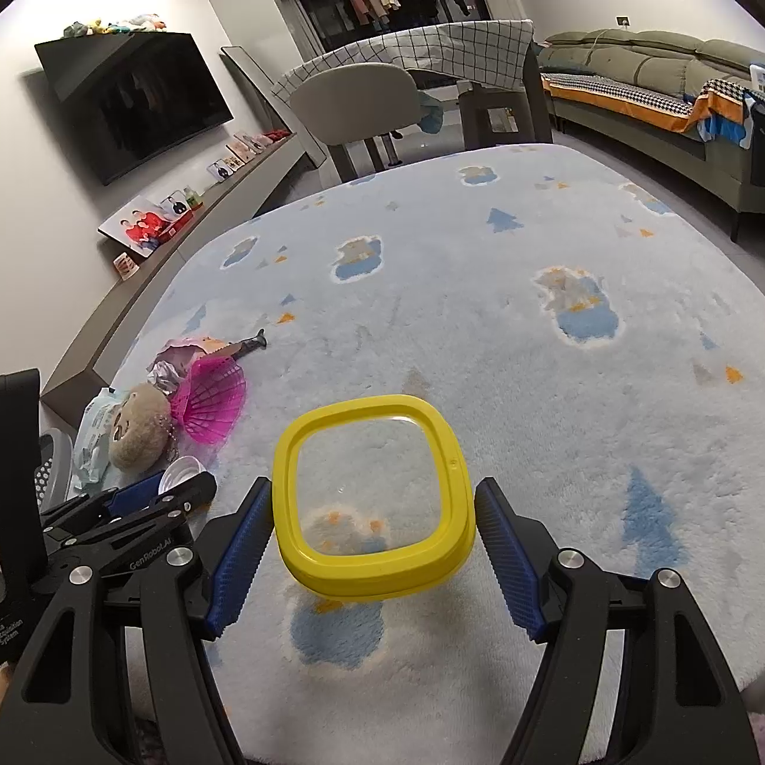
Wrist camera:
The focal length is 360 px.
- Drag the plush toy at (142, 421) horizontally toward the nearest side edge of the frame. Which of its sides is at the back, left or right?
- right
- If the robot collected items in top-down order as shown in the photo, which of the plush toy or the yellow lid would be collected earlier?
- the plush toy
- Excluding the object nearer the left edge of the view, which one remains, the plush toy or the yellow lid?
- the yellow lid
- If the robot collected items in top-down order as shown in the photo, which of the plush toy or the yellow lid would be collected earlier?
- the plush toy
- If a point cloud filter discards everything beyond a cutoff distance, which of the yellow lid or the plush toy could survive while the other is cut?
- the yellow lid
